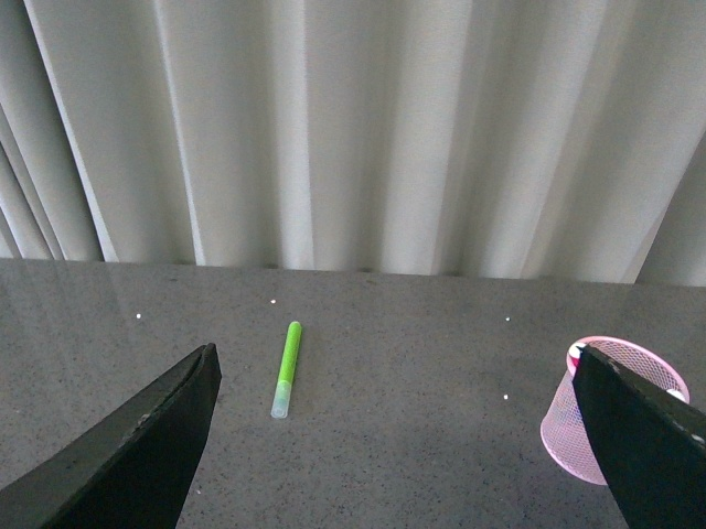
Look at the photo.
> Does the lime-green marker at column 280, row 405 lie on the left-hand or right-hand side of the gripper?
left
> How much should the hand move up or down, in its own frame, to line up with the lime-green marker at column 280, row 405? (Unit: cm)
down by 26.3 centimetres
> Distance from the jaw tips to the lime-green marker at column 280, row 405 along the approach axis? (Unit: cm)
23.2 centimetres
